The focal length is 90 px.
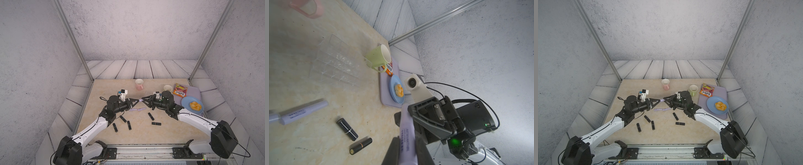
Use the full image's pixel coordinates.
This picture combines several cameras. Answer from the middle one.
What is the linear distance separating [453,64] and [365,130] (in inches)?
28.21

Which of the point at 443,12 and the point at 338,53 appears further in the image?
the point at 443,12

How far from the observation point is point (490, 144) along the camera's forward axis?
641 millimetres

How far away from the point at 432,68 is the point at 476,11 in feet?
1.563

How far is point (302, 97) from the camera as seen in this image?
0.211 metres

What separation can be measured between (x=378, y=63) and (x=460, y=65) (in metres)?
0.607

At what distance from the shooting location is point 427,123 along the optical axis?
12.5cm

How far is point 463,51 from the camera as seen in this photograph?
2.282ft

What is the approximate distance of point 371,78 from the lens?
45.9cm

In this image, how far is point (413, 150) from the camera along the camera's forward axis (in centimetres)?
7.8

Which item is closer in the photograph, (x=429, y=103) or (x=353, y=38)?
(x=429, y=103)

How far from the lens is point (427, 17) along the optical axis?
2.359ft

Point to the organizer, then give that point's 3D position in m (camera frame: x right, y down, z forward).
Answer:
[336, 67], at (-0.223, -0.062, 0.301)

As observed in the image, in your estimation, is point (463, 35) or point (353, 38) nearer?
point (353, 38)

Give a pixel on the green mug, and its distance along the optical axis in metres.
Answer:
[378,57], 0.412 metres

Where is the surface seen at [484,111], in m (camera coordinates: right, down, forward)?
(0.160, 0.044, 0.185)

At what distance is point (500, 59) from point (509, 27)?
20.1cm

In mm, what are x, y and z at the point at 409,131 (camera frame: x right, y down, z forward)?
(5, 45, 101)

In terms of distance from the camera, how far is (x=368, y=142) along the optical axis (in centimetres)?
33.0
